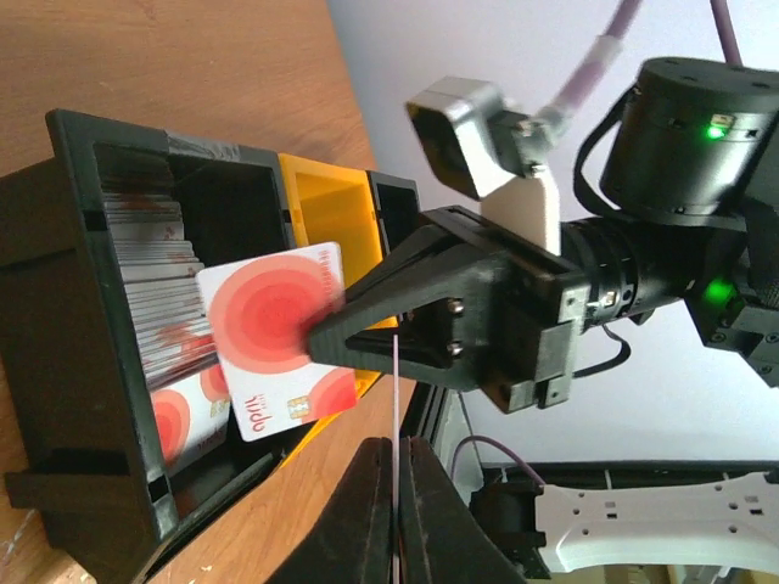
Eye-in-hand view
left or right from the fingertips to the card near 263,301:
left
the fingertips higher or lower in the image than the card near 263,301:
lower
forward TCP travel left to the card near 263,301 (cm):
9.7
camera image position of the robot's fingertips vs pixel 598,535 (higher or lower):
higher
